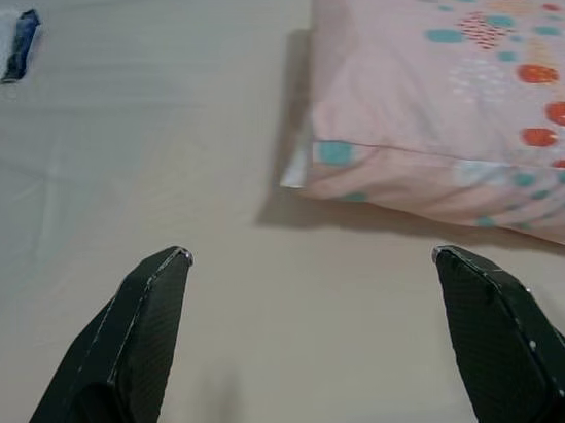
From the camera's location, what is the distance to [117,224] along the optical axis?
0.51 m

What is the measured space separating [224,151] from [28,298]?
0.29 metres

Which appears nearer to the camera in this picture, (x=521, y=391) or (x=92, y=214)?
(x=521, y=391)

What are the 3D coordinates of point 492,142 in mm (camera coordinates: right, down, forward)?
(181, -59, 360)

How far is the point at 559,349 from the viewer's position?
6.9cm

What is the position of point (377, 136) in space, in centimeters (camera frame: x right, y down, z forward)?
(8.1, -6.4, 36.0)

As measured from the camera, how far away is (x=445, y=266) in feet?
0.35

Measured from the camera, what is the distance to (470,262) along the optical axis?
0.307 ft

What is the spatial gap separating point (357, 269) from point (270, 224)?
0.358 ft

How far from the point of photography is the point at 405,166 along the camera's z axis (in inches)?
14.19

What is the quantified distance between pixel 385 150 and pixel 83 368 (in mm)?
325

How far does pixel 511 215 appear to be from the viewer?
1.247 feet

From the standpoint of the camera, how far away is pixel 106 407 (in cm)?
6.7

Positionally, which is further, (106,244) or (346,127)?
(106,244)

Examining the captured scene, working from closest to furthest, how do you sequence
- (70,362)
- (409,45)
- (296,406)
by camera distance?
(70,362) → (296,406) → (409,45)

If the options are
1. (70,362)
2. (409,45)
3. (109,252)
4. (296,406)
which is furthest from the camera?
(109,252)

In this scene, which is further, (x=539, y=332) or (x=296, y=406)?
(x=296, y=406)

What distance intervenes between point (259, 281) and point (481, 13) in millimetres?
376

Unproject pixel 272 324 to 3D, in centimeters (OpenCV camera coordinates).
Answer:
(-1.0, 10.9, 40.1)

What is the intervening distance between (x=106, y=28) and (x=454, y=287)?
87.3 centimetres

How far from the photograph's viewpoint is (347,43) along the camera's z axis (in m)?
0.41

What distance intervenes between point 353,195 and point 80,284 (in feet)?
1.03

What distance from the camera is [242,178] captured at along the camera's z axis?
1.713ft
